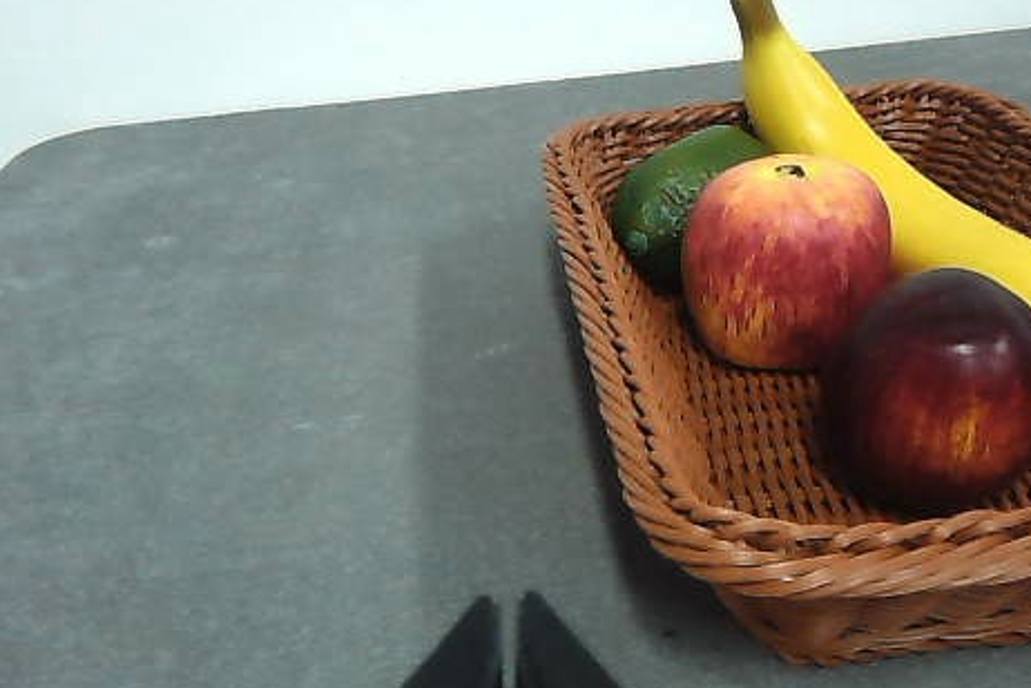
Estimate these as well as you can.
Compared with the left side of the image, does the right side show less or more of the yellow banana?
more
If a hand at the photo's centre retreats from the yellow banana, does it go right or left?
left
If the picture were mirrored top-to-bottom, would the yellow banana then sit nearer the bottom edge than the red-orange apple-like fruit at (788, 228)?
yes
